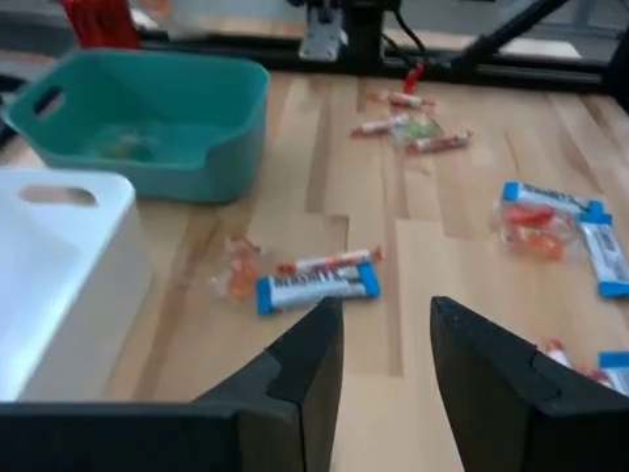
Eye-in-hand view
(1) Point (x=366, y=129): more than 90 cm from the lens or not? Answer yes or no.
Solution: no
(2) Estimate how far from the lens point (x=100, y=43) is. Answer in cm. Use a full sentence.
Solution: The range from the camera to point (x=100, y=43) is 49.9 cm.
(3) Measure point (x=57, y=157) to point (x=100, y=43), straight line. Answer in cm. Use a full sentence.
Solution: The distance separating point (x=57, y=157) and point (x=100, y=43) is roughly 20.3 cm.
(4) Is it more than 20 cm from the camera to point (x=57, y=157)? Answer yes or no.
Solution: yes
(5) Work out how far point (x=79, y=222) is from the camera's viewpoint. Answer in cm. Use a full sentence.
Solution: Point (x=79, y=222) lies at roughly 33.2 cm from the camera.
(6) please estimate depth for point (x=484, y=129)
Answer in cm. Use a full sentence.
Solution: From the lens, point (x=484, y=129) is about 49.6 cm away.
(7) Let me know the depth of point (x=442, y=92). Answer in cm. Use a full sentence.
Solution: By my estimate, point (x=442, y=92) is 55.7 cm from the camera.
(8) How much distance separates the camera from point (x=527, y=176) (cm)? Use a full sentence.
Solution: Point (x=527, y=176) sits 43.4 cm from the camera.
